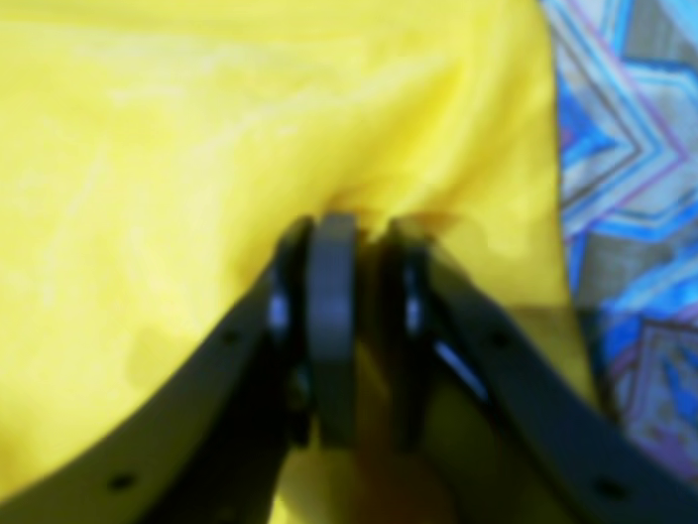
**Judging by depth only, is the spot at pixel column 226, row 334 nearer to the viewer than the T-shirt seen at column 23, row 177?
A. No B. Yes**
B

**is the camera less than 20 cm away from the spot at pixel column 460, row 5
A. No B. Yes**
B

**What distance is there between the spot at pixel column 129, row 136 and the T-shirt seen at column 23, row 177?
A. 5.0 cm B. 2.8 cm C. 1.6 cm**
B

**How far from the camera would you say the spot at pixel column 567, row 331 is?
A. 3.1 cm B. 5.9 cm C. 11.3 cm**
C

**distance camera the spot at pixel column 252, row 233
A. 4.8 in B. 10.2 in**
A

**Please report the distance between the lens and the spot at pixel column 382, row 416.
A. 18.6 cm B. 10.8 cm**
B

